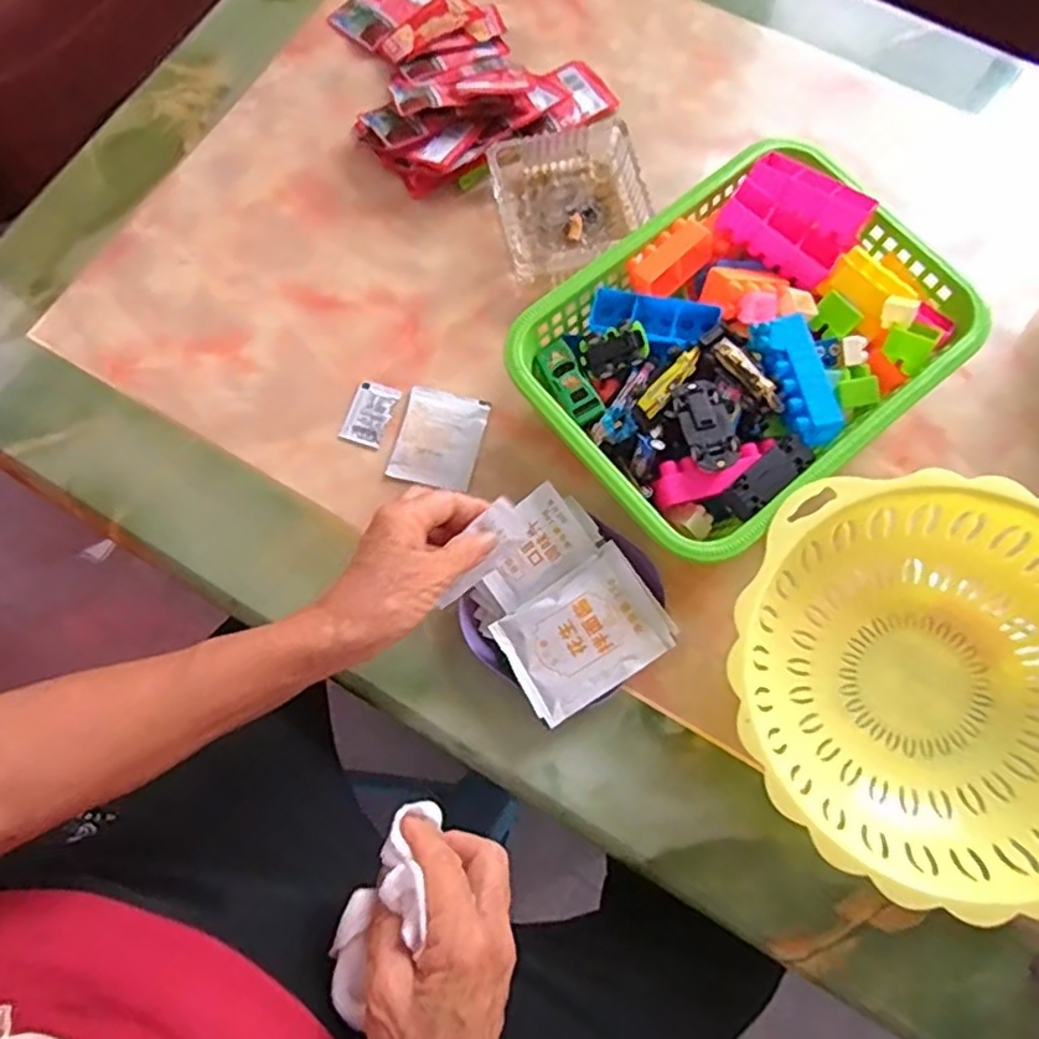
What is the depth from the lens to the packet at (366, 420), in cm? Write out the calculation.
Edges: (382, 385), (357, 445)
Real size across the view ≈ 5.2 cm
Size in pixels = √((382 − 357)² + (445 − 385)²) = 65 px
Focal length ≈ 710 px
Depth = focal length × real size ÷ size in pixels = 710 × 5.2 ÷ 65 = 56.8 cm
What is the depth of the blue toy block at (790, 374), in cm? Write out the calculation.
Edges: (771, 320), (826, 446)
Real size across the view ≈ 9.3 cm
Size in pixels = √((826 − 771)² + (446 − 320)²) = 137 px
Depth = focal length × real size ÷ size in pixels = 710 × 9.3 ÷ 137 = 48.2 cm
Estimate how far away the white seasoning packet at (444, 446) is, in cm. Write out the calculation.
Edges: (449, 392), (421, 486)
Real size across the view ≈ 7.6 cm
Size in pixels = √((449 − 421)² + (486 − 392)²) = 98 px
Depth = focal length × real size ÷ size in pixels = 710 × 7.6 ÷ 98 = 55.1 cm
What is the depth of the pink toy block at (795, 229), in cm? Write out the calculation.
Edges: (740, 181), (851, 248)
Real size across the view ≈ 9.6 cm
Size in pixels = √((851 − 740)² + (248 − 181)²) = 130 px
Depth = focal length × real size ÷ size in pixels = 710 × 9.6 ÷ 130 = 52.4 cm
